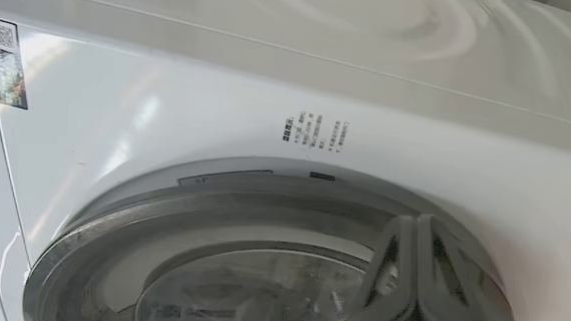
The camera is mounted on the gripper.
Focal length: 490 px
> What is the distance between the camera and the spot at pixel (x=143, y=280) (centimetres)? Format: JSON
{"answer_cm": 52.7}
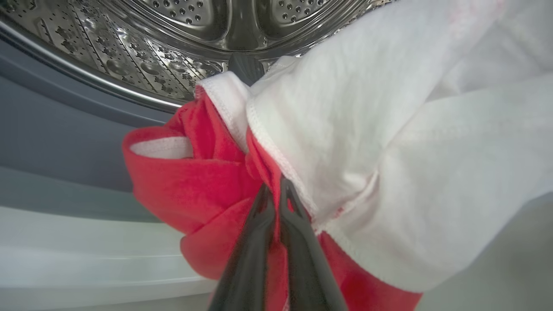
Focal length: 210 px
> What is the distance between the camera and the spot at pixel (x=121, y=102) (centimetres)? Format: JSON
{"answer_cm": 15.0}
